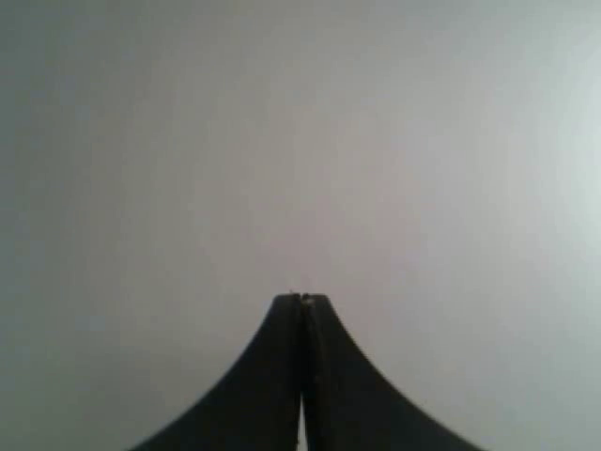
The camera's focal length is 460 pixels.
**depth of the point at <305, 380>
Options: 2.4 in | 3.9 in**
3.9 in

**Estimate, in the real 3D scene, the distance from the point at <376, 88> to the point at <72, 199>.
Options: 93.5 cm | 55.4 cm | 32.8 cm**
32.8 cm

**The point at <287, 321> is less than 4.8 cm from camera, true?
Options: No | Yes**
No

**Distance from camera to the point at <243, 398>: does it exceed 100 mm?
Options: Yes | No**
No

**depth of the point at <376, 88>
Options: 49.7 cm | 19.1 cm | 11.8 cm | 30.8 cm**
49.7 cm

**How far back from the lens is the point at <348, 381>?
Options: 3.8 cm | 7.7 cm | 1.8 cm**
7.7 cm

